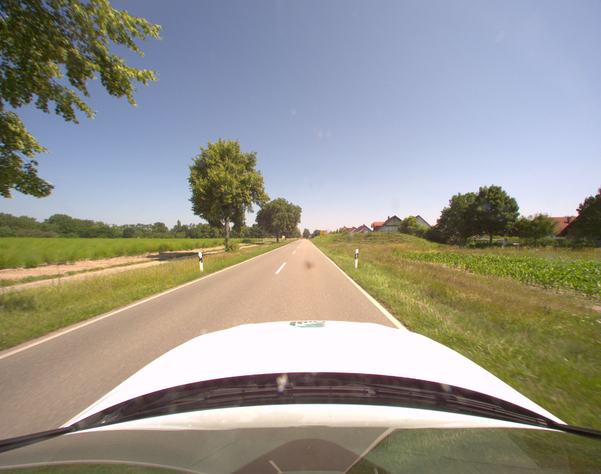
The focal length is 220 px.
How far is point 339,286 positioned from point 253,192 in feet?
59.9

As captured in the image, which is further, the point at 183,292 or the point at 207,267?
the point at 207,267

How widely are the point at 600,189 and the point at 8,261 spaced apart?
65.7 meters

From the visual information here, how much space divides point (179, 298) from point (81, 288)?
142 inches

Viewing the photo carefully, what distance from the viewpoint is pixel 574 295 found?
6672 mm

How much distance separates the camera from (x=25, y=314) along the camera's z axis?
4.65 meters

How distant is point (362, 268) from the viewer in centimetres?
1001

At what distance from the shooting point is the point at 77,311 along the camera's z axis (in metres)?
4.56

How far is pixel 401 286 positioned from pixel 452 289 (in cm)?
124

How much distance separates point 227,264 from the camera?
1253 cm

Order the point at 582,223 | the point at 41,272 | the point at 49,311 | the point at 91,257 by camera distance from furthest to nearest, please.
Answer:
the point at 582,223 → the point at 91,257 → the point at 41,272 → the point at 49,311

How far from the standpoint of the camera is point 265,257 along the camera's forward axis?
1735cm

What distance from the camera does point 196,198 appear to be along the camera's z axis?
60.9 ft

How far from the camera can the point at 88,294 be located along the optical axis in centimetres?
647

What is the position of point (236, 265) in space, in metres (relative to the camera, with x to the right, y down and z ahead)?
(-3.90, 1.70, 12.80)

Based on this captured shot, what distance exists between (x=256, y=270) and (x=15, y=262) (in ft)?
48.8

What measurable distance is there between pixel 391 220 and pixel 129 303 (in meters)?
74.0

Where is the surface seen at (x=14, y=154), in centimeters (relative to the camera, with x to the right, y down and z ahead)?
(-596, -164, 462)

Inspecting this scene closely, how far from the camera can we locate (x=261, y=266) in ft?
39.0

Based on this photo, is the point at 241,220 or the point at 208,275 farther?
the point at 241,220

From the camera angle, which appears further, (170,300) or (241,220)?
(241,220)

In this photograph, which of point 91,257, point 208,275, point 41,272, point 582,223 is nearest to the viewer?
point 208,275

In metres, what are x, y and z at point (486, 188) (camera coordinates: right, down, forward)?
(31.57, -8.17, 39.03)
